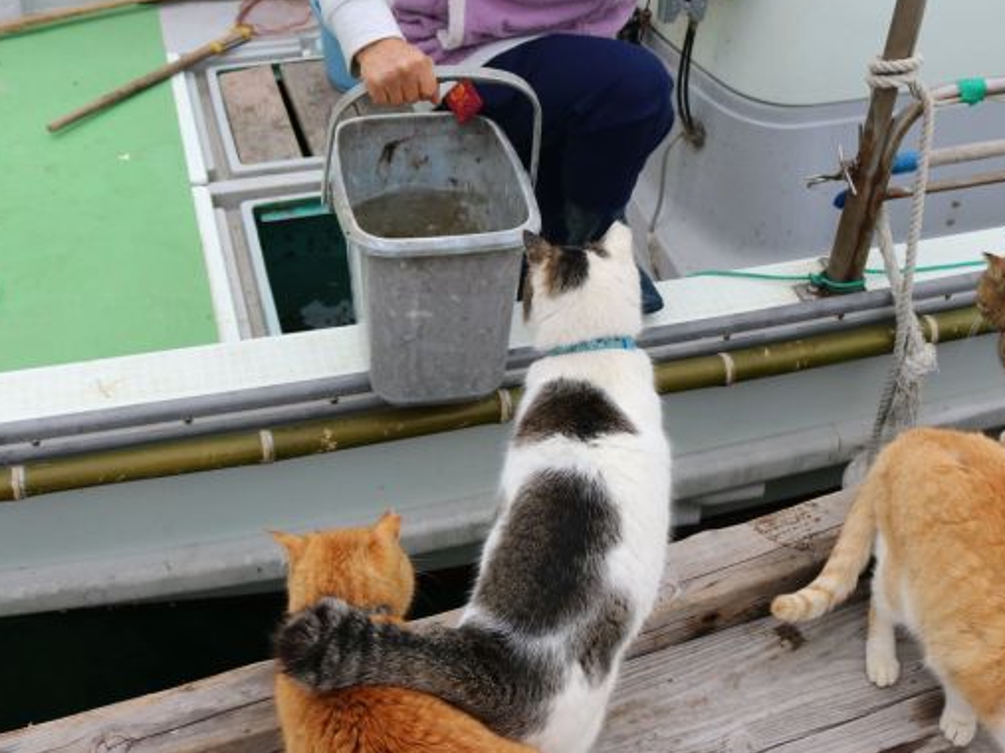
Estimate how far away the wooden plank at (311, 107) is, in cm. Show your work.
Edges: (286, 61), (320, 157)
True size ≈ 31.9 cm
Size in pixels = √((320 - 286)² + (157 - 61)²) = 102 px
Focal length ≈ 1130 px
Distance = focal length × true size / size in pixels = 1130 × 31.9 / 102 = 353.4 cm
